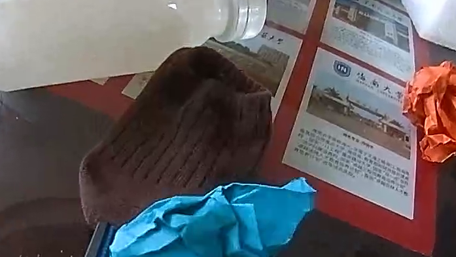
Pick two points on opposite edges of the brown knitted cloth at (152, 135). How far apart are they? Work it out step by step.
Real size ~ 8.0 cm
Opposite edges: (82, 159), (271, 96)
Apparent size = sqrt((271 - 82)**2 + (159 - 96)**2) = 199 px
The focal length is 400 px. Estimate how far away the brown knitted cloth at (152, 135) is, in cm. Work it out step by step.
Depth = focal length * real size / apparent size = 400 * 8.0 / 199 = 16.1 cm
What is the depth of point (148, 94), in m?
0.172
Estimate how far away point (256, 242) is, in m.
0.088
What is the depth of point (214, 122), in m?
0.161
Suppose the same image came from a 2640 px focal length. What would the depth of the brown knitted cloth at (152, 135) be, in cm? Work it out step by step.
Depth = focal length * real size / apparent size = 2640 * 8.0 / 199 = 106.1 cm
